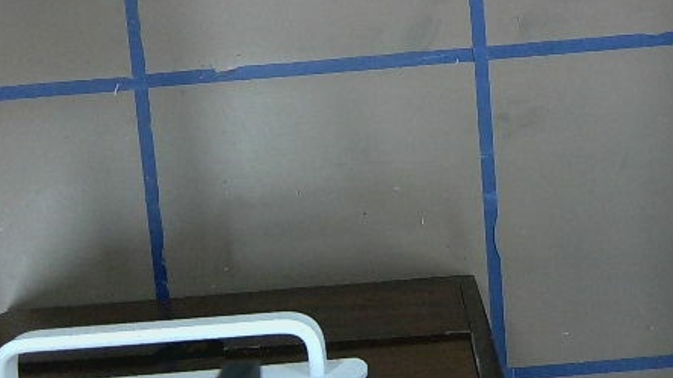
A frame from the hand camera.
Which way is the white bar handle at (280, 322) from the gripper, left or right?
left
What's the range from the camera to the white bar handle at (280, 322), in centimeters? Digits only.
35.1
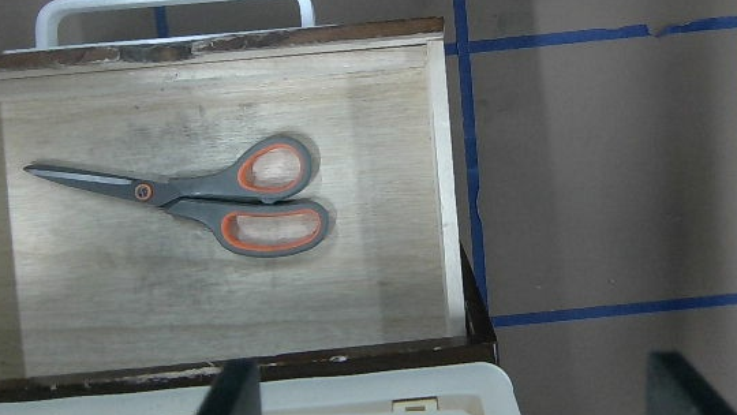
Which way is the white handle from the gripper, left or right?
left
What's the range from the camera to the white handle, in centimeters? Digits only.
38.4
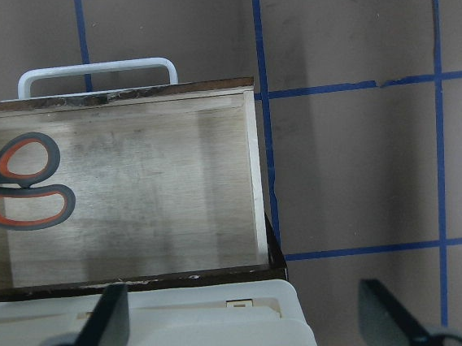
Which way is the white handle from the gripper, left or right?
left
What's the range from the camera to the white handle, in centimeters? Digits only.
39.5
